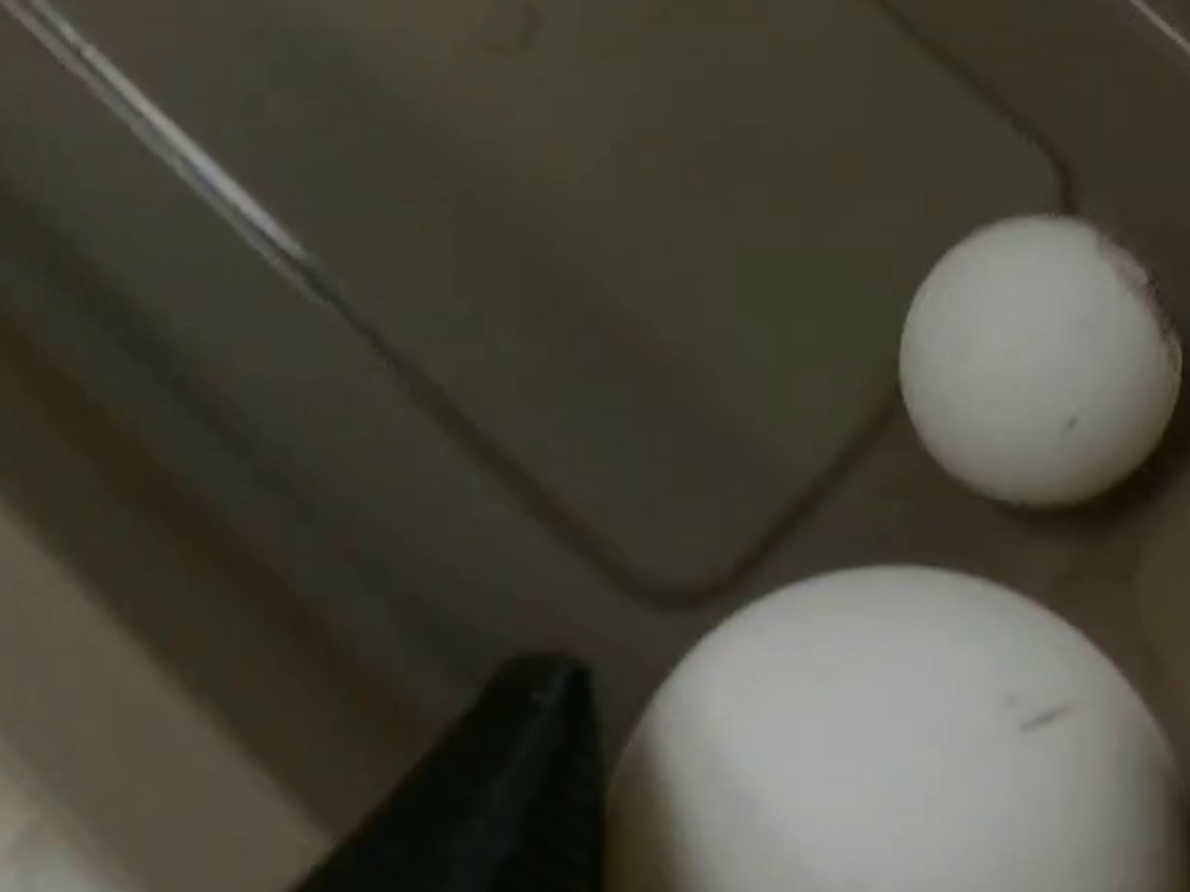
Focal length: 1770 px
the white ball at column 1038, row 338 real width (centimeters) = 4
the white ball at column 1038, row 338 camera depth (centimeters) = 24
